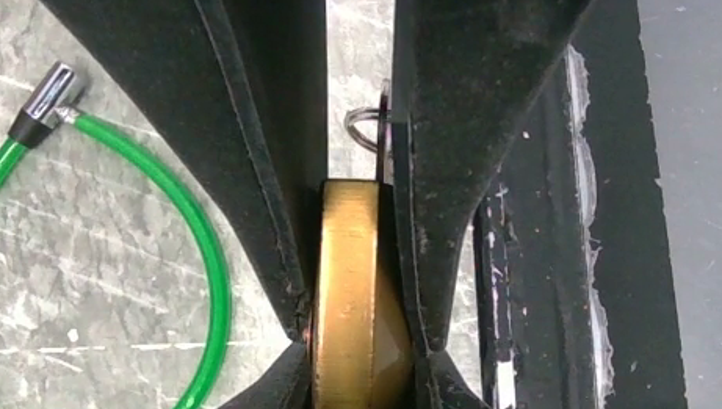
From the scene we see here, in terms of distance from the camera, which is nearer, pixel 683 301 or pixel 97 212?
pixel 683 301

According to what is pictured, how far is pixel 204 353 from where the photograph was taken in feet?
1.368

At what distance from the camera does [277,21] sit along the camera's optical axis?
0.263 feet

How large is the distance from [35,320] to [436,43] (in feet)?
1.420

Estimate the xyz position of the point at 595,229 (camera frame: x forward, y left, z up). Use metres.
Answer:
(0.431, -0.153, -0.016)

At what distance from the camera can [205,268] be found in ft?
1.417

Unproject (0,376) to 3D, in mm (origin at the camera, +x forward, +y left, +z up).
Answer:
(423, 223, -107)

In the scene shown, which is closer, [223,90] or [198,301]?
[223,90]

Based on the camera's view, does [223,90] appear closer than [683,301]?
Yes

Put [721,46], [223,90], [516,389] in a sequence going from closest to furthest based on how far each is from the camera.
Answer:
[223,90], [516,389], [721,46]

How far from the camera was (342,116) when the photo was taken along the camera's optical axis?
46.3cm

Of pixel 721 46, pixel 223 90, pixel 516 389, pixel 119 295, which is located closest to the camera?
pixel 223 90

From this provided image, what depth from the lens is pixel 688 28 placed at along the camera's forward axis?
0.468 meters

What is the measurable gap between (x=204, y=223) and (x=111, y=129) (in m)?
0.089

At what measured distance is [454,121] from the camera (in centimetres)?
7.4

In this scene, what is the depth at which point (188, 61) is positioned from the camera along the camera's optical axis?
69mm

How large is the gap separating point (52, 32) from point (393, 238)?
45.4cm

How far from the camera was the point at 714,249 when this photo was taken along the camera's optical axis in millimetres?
425

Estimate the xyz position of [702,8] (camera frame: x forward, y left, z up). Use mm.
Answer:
(473, -240, 137)

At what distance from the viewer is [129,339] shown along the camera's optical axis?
1.400ft

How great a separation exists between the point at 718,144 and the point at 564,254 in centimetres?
13.1

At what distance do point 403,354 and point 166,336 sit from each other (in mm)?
351

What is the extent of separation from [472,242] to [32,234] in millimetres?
284
